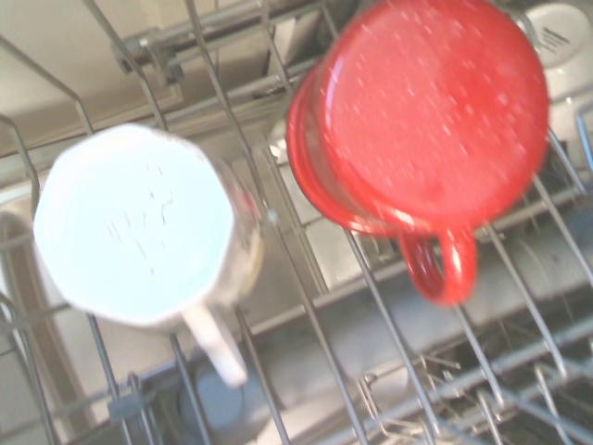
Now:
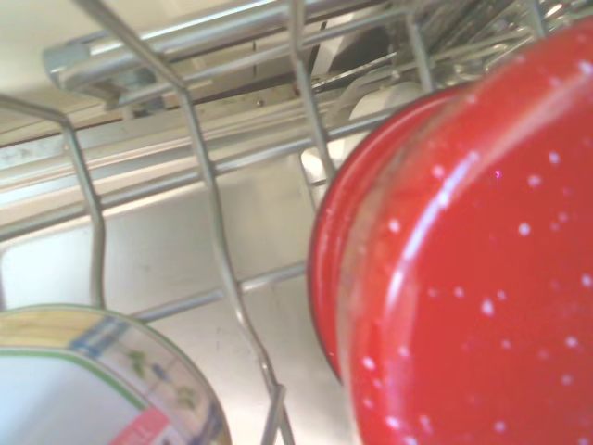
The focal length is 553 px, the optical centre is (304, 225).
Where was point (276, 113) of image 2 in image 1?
[243, 113]
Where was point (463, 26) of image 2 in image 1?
hidden
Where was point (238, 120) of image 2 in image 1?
[214, 120]
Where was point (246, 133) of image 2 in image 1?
[221, 129]
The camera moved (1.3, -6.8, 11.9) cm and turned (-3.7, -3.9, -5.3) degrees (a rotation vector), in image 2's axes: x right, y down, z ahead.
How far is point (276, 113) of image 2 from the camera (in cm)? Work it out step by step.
Same point in image 1: (243, 113)
Lens distortion: small
Without the rotation = (243, 113) rotated by (3.7, 3.9, 5.3) degrees = (293, 72)
Parallax in y = 72 - 113 = -41 px
Pixels from centre = 72 - 225 = -153 px
Depth = (focal length * move down - pixels from centre * move ahead) / parallax = (553 * (-6.8) - (-153) * 11.9) / (-41) = (-3760.4 - (-1820.7)) / (-41) = -1939.7 / (-41) = 47.3 cm
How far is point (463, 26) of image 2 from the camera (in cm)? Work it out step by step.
Same point in image 1: hidden, so can't triangulate
Estimated depth: about 39.0 cm
